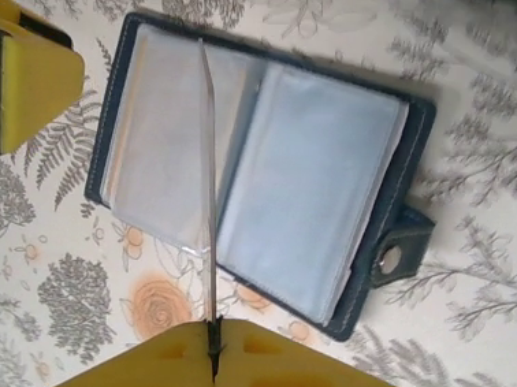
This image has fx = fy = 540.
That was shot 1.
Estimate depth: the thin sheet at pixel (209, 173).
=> 9.7 inches
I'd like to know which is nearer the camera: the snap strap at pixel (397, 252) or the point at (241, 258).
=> the snap strap at pixel (397, 252)
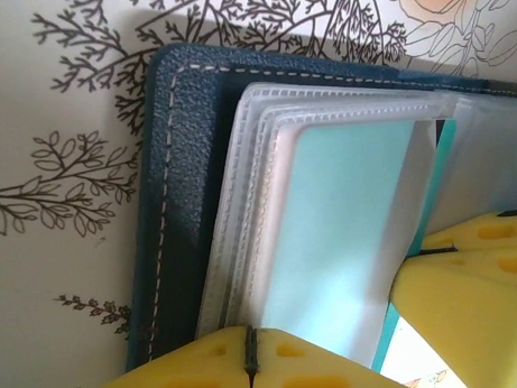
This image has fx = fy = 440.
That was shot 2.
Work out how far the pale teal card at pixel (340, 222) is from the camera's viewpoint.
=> 3.8 inches
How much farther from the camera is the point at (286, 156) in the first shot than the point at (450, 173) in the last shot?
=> 4.1 inches
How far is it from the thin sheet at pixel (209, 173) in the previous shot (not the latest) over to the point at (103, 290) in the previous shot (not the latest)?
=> 4.1 inches
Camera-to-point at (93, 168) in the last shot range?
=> 2.7 inches
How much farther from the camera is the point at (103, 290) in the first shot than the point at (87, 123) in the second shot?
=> 9.1 inches
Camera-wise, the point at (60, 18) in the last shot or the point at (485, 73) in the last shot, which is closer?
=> the point at (60, 18) in the last shot
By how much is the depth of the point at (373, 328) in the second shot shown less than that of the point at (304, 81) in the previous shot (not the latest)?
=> 3.7 inches
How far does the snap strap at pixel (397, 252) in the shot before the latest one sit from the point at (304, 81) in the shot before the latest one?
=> 3.0 inches
